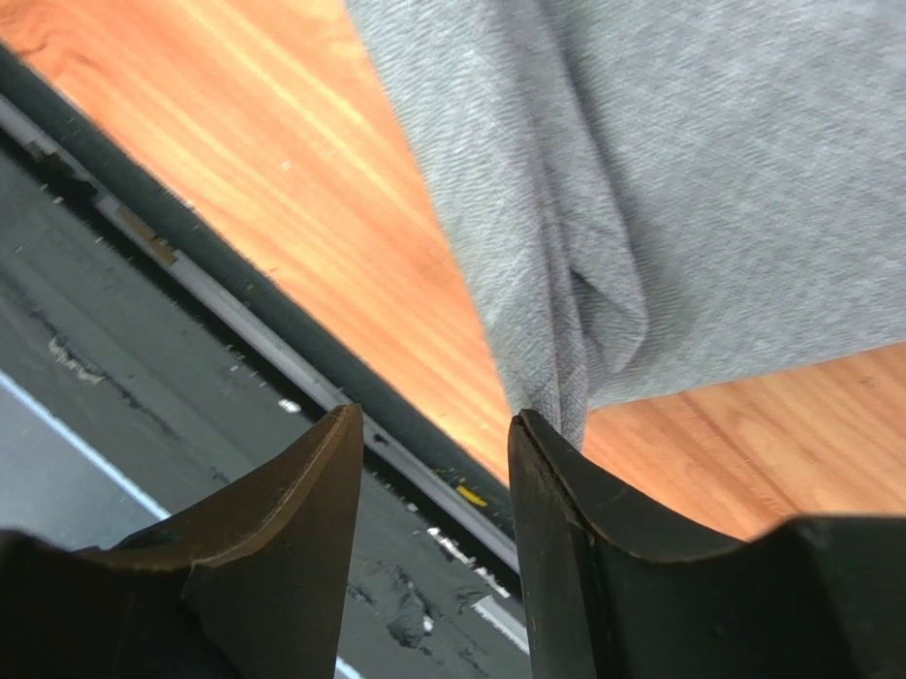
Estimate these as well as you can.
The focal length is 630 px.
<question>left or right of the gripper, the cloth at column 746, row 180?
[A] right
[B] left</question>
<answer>A</answer>
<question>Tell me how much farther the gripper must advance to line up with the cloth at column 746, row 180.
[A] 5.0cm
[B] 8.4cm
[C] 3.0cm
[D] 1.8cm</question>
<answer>C</answer>
